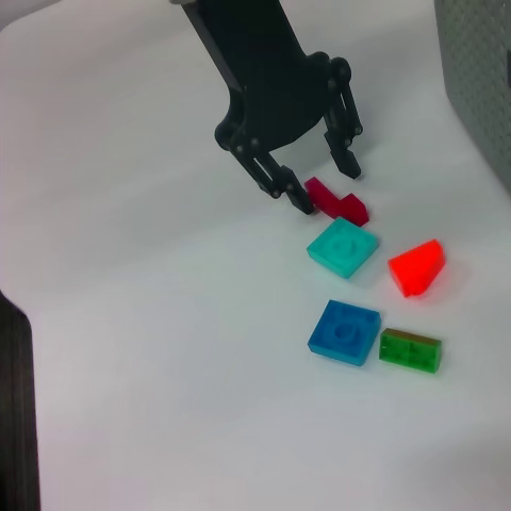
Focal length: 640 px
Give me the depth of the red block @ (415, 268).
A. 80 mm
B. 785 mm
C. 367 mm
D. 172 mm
C
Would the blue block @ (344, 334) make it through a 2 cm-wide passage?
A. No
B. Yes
A
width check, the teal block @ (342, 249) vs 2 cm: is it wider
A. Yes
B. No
A
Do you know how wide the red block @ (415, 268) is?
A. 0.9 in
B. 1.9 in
A
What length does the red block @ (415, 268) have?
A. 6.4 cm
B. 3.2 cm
B
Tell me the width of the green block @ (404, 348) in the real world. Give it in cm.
1.7 cm
